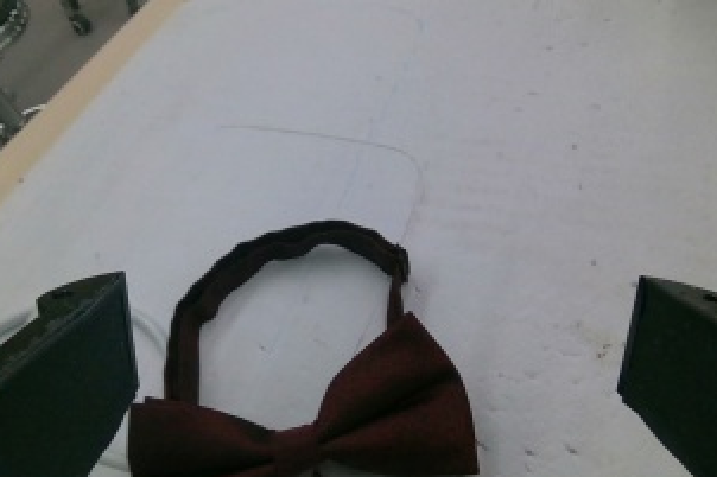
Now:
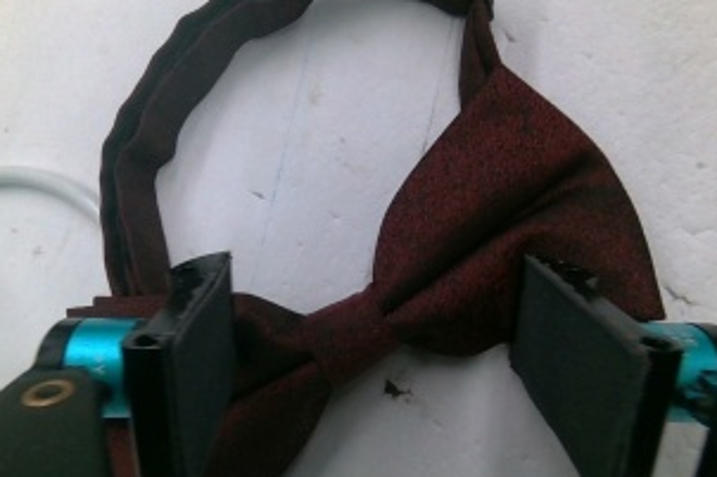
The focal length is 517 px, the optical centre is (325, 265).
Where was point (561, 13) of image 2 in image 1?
[444, 282]
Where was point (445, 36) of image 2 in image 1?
[382, 283]
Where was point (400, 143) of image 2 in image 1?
[348, 334]
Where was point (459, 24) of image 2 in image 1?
[390, 279]
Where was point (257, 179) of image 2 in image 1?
[263, 338]
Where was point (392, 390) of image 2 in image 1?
[318, 476]
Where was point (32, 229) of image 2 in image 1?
hidden
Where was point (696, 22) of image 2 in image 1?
[508, 302]
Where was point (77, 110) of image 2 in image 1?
[160, 275]
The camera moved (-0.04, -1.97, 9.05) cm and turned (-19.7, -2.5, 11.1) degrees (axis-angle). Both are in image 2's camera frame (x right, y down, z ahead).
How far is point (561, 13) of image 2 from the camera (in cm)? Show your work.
Same point in image 1: (444, 282)
Lens distortion: small
With the camera's turn undone = (444, 282) rotated by (19.7, 2.5, -11.1) degrees = (459, 71)
Disparity in x = 459 - 561 = -102 px
Pixels from centre = 459 - 325 = 134 px
Depth = (focal length * move right - pixels from centre * move ahead) / disparity = (517 * (-0.04) - 134 * 9.05) / (-102) = (-20.68 - 1212.7) / (-102) = -1233.38 / (-102) = 12.1 cm
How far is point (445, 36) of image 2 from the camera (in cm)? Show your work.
Same point in image 1: (382, 283)
Lens distortion: small
With the camera's turn undone = (382, 283) rotated by (19.7, 2.5, -11.1) degrees = (393, 86)
Disparity in x = 393 - 445 = -52 px
Pixels from centre = 393 - 325 = 68 px
Depth = (focal length * move right - pixels from centre * move ahead) / disparity = (517 * (-0.04) - 68 * 9.05) / (-52) = (-20.68 - 615.4) / (-52) = -636.08 / (-52) = 12.2 cm
